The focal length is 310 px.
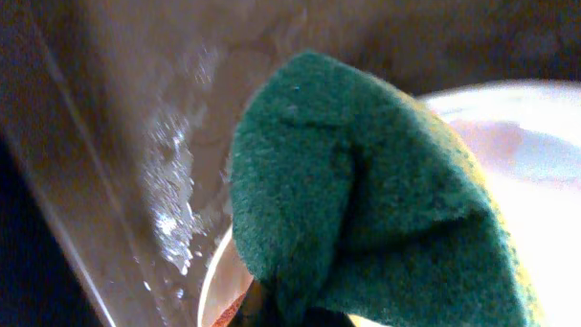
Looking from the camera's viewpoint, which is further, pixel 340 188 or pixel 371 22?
pixel 371 22

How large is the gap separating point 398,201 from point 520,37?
0.229 ft

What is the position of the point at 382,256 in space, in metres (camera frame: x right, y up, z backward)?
(0.020, -0.020, -0.067)

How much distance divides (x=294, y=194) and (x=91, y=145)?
3.48 inches

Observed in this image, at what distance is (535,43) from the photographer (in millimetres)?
91

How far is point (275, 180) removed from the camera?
69 millimetres

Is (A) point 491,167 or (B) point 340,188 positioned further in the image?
(A) point 491,167

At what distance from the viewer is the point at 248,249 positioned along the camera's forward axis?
70 mm

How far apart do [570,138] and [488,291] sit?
72 millimetres

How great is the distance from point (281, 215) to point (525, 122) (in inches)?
3.49

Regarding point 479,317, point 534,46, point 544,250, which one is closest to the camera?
point 479,317

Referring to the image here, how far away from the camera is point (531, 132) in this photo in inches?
3.95

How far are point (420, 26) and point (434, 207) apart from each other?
0.193 ft

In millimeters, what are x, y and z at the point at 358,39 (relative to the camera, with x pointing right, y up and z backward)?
(21, 38, -95)

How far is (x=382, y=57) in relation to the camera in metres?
0.096

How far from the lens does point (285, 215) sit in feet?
0.221

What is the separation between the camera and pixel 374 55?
0.315 ft

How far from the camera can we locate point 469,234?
0.063 metres

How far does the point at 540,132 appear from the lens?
100 mm

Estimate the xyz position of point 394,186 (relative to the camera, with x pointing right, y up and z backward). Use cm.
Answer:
(2.2, -0.5, -6.5)

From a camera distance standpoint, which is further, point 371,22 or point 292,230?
point 371,22

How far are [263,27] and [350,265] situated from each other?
0.073m

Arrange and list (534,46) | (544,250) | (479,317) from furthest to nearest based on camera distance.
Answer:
1. (544,250)
2. (534,46)
3. (479,317)
